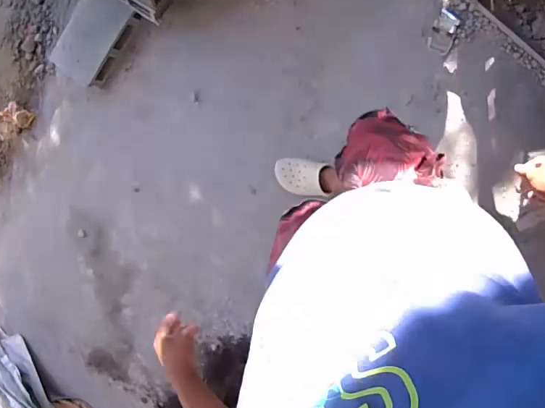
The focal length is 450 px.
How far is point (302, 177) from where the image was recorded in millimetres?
1281

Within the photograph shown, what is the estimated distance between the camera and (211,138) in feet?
4.43

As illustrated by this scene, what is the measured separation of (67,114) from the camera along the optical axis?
4.644 feet

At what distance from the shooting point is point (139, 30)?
4.295ft

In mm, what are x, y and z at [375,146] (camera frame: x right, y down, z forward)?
(153, -86, 654)

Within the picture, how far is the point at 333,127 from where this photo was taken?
4.240ft

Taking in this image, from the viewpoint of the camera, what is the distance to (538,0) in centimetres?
108.4

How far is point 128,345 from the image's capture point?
1.54m

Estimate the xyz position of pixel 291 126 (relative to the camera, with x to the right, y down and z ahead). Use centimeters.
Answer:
(5.4, -23.3, 132.3)

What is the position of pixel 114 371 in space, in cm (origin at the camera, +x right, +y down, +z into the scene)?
(-64.3, 64.6, 158.8)

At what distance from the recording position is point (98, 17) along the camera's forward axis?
1265 mm

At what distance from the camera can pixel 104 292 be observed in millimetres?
1514
